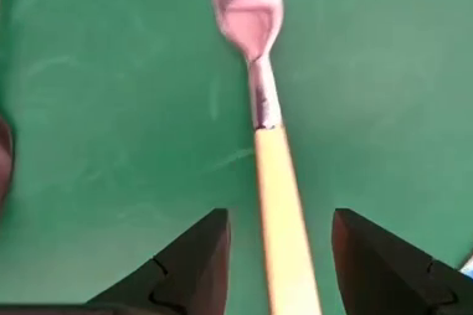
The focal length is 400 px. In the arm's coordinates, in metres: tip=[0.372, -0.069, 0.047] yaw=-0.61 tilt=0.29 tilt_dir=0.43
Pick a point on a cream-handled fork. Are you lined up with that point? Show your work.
Cream-handled fork: at (266, 145)
Spot straight below the gripper: (243, 190)
Gap right in the picture ≈ 0.007 m
Gap up in the picture ≈ 0.017 m
Picture right, in the arm's axes = (cos(yaw), sin(yaw)) = (cos(-0.61), sin(-0.61)) = (0.820, -0.573)
Picture up, in the arm's axes = (-sin(yaw), cos(yaw)) = (0.573, 0.820)
Move = gap right × picture right + gap up × picture up = 0.007 × (0.820, -0.573) + 0.017 × (0.573, 0.820) = (0.015, 0.010) m
New position = tip + move = (0.372, -0.069) + (0.015, 0.010) = (0.387, -0.059) m
Length of the move = √(0.015² + 0.010²) = 0.018 m
Lined up (within 0.02 m)? 0.018 < 0.02, so yes
